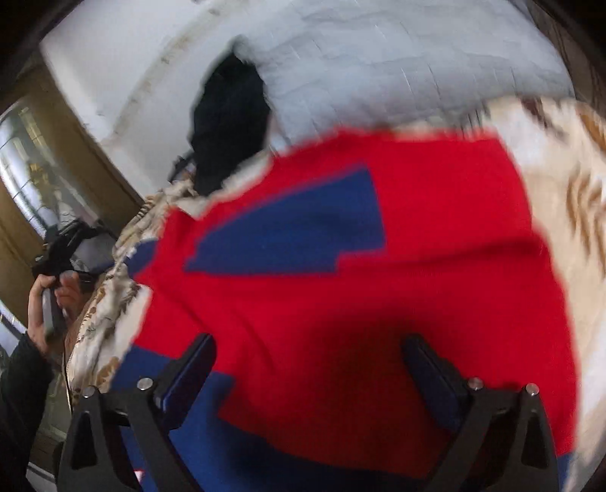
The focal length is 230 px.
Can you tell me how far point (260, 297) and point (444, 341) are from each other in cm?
13.5

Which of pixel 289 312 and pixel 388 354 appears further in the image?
pixel 289 312

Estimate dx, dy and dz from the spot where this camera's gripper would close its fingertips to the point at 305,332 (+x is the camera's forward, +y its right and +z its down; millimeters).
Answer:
(11, -2, 5)

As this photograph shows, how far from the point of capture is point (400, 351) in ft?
0.337

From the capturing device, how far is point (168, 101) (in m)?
0.687

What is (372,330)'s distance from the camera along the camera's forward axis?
4.69 inches

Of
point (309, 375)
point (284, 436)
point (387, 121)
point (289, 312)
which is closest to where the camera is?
point (284, 436)

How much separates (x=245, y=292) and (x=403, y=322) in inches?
5.17

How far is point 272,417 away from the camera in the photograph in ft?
0.357

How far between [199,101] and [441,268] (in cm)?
76.3

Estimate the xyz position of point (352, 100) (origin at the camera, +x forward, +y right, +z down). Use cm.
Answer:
(23.7, 5.8, -21.0)

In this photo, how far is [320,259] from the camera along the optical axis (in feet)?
0.535

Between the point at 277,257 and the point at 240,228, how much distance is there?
7.2 cm

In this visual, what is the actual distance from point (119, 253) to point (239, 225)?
73.4 centimetres

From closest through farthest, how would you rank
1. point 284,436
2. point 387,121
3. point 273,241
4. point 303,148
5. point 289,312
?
point 284,436 → point 289,312 → point 273,241 → point 387,121 → point 303,148

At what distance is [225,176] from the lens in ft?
1.517

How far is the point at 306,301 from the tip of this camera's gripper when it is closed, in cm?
2.9

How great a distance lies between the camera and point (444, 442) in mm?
64

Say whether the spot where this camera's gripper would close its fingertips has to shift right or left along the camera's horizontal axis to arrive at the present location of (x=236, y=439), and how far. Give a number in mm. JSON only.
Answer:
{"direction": "left", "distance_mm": 43}

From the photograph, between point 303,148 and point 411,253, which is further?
point 303,148

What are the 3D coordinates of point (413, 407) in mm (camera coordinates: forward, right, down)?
(82, 48, 63)

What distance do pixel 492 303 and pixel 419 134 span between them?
0.224 m

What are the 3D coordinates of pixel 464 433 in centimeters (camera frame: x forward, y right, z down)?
(4.1, 4.4, 4.7)

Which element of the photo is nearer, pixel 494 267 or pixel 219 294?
pixel 494 267

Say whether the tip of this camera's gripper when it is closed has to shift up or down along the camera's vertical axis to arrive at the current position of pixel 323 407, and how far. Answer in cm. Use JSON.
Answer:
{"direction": "down", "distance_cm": 3.5}

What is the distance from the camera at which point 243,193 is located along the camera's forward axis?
0.337 m

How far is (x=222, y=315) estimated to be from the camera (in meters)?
0.187
